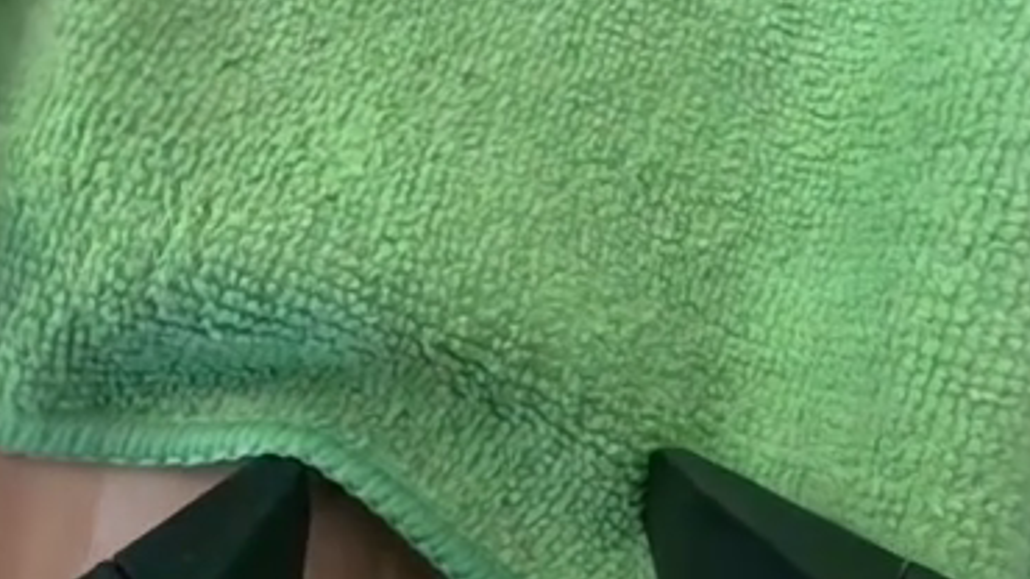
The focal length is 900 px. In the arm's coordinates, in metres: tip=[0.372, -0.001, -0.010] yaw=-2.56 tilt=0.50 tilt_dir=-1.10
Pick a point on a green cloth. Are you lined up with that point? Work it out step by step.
Green cloth: pixel (449, 160)
Going straight down, the gripper lands at: (493, 493)
Error right in the image ≈ -0.006 m
Error up in the image ≈ 0.038 m
Image right, in the arm's axes = (cos(yaw), sin(yaw)) = (cos(-2.56), sin(-2.56)) = (-0.836, -0.549)
Image up, in the arm's axes = (-sin(yaw), cos(yaw)) = (0.549, -0.836)
Move = error right × image right + error up × image up = -0.006 × (-0.836, -0.549) + 0.038 × (0.549, -0.836) = (0.026, -0.028) m
New position = tip + move = (0.372, -0.001) + (0.026, -0.028) = (0.398, -0.029) m
Distance to move = √(0.026² + (-0.028)²) = 0.038 m
Lined up (within 0.02 m)? 0.038 ≥ 0.02, so no
